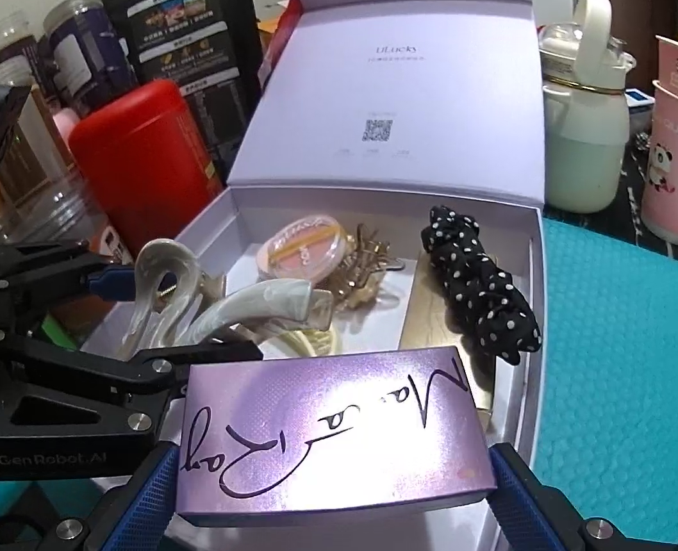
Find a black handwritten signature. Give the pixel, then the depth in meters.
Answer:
[266,486], 0.090 meters

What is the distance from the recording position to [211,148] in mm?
350

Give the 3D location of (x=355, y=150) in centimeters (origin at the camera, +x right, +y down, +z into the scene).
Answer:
(1.1, -8.5, 25.7)

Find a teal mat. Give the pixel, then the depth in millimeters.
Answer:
[664, 409], 152 millimeters

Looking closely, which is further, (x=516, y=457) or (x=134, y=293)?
(x=134, y=293)

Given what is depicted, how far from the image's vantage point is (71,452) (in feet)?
0.26

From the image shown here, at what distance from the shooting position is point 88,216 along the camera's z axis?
0.781 feet

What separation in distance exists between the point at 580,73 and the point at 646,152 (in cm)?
28.4

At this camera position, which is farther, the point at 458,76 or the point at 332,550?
the point at 458,76

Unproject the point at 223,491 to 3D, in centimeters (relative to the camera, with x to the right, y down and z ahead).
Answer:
(-3.1, 5.6, 8.9)

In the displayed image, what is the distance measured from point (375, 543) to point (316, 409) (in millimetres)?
84

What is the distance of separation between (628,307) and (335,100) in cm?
25.1

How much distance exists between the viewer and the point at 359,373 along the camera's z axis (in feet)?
0.38

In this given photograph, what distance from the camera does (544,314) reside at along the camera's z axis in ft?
0.49

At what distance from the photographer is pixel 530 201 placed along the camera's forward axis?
0.687ft

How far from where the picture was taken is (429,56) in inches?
10.47

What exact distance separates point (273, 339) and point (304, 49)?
0.26 m

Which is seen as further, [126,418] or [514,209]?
[514,209]

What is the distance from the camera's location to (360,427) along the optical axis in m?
0.10
